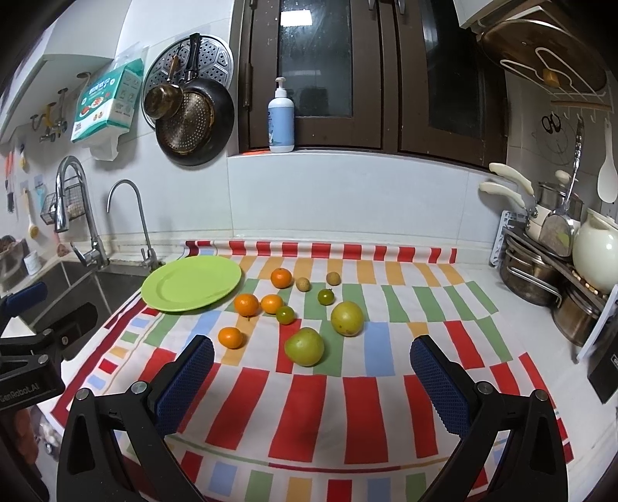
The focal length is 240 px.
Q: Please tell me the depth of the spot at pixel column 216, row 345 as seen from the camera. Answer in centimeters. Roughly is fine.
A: 31 cm
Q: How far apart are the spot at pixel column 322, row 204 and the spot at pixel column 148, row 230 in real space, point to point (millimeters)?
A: 530 mm
